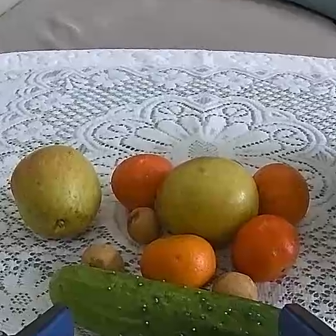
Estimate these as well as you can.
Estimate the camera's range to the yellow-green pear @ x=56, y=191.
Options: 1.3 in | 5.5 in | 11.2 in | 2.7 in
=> 11.2 in
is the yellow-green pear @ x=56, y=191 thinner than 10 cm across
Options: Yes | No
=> Yes
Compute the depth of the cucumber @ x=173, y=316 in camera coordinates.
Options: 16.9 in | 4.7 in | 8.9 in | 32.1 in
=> 8.9 in
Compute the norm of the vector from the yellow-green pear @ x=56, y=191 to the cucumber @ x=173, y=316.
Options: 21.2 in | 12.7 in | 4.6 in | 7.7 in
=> 4.6 in
